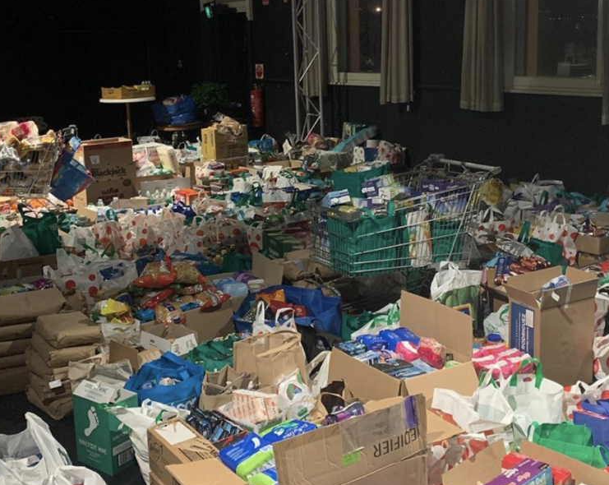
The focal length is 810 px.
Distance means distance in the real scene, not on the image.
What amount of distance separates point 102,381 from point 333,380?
38.3 inches

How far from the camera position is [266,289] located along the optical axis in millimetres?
4200

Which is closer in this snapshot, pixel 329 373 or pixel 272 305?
pixel 329 373

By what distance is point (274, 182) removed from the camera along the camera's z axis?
6.89 meters

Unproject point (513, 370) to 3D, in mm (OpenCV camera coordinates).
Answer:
(822, 503, 3157)

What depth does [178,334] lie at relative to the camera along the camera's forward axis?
3898 millimetres

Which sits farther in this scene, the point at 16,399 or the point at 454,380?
the point at 16,399

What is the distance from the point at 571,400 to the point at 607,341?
59 centimetres

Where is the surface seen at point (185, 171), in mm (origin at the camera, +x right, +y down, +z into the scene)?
(-1162, -694, 7893)

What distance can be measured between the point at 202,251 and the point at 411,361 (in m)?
2.40

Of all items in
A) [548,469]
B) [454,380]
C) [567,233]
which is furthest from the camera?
[567,233]

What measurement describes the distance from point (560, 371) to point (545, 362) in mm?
110

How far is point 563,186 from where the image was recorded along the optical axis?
6.20 m

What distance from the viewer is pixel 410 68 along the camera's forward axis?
24.8 ft

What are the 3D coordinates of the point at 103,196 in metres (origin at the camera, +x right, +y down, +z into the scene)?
(-1.76, -0.41, 7.10)

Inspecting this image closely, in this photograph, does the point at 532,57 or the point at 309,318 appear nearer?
the point at 309,318

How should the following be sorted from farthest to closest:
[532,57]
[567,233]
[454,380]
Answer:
1. [532,57]
2. [567,233]
3. [454,380]

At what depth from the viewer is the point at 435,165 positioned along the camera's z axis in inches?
295

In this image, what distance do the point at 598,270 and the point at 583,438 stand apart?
1980mm

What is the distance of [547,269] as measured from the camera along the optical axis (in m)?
3.77

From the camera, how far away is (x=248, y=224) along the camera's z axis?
573 cm

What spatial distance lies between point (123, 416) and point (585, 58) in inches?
188

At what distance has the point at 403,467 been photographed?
224cm
